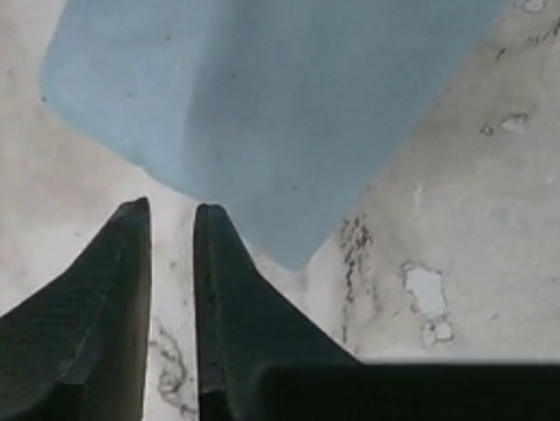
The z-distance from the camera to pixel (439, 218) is 17.5 centimetres.
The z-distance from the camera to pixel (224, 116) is 17.0 centimetres.
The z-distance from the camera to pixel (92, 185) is 18.3 centimetres.
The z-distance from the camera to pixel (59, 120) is 17.6 centimetres.
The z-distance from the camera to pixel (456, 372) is 3.5 centimetres.
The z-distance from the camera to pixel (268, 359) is 8.3 centimetres.
